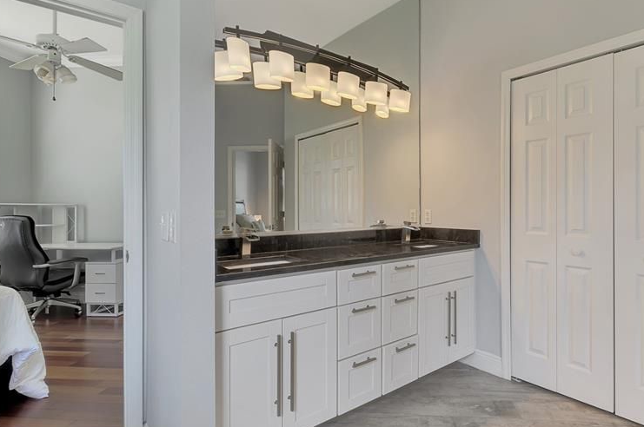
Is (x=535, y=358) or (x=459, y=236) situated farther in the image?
(x=459, y=236)

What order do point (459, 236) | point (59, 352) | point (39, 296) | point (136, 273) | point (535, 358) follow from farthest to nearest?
1. point (39, 296)
2. point (59, 352)
3. point (459, 236)
4. point (535, 358)
5. point (136, 273)

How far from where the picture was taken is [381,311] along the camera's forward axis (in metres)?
2.10

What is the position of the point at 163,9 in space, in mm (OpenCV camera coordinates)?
(-621, -815, 1648)

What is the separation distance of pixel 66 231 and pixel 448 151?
4.56 m

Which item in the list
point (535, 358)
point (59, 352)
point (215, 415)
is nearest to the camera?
point (215, 415)

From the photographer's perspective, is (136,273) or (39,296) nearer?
(136,273)

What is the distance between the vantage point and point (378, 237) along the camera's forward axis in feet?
9.63

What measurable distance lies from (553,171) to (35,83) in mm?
5613

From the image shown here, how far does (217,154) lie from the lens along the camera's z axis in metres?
2.12

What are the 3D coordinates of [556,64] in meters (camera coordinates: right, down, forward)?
(1.37, -0.87, 2.18)

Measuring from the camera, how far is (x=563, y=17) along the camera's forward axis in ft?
7.09

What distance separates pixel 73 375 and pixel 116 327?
1296 mm

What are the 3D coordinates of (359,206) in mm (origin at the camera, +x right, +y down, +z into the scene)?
(279, -49, 2843)

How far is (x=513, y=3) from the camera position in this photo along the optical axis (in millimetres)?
2419

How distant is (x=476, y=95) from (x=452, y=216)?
2.84 feet

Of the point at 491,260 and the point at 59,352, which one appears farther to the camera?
the point at 59,352

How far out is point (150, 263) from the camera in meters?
1.93

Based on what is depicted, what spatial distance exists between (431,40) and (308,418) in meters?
2.68

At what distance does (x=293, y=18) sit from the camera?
2.48 m

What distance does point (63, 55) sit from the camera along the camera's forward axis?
12.1 ft

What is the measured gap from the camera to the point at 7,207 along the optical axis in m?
4.75

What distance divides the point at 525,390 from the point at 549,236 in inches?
37.7
